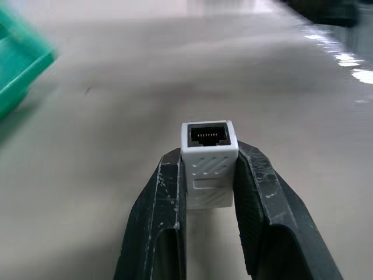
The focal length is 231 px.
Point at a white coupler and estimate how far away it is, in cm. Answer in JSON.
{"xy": [209, 157], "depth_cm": 8.3}
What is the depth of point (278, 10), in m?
0.319
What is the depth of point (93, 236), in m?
0.092
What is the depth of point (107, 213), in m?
0.097
